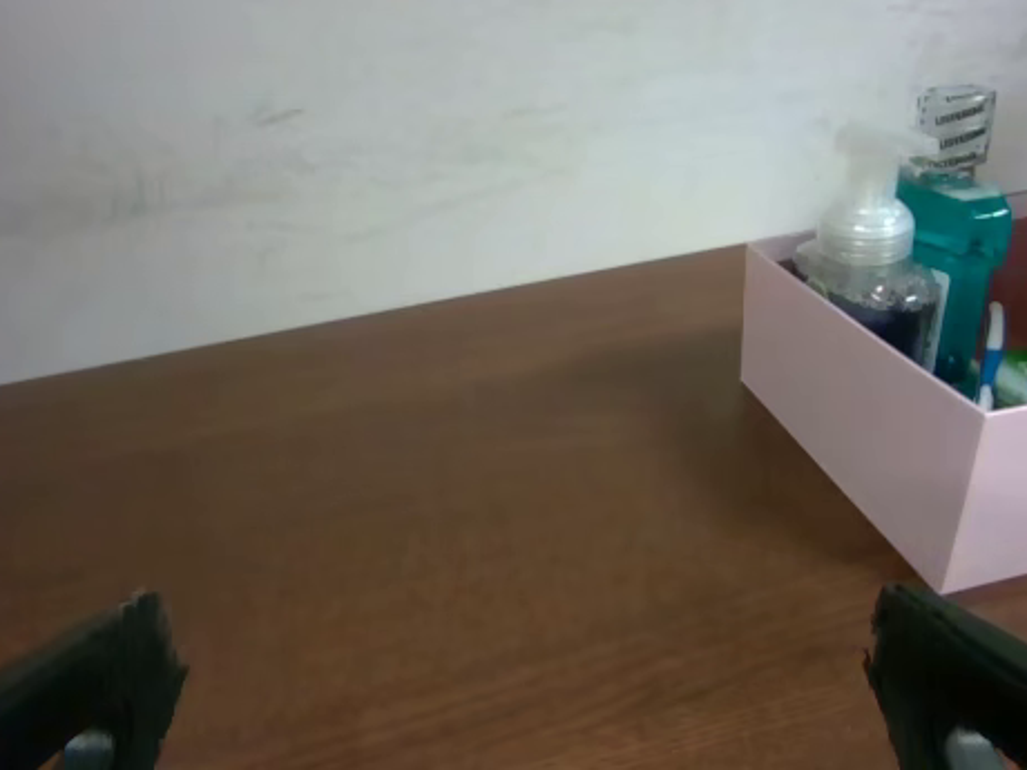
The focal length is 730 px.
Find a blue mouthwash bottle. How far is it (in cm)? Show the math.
Location: (958, 204)
Edge pixels: (939, 87), (974, 353)
Apparent size = √((974 − 939)² + (353 − 87)²) = 268 px
Actual size ≈ 13.0 cm
Distance = focal length × actual size / apparent size = 730 × 13.0 / 268 = 35.4 cm
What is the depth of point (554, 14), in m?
0.562
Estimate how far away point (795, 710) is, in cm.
26.2
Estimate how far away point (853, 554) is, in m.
0.323
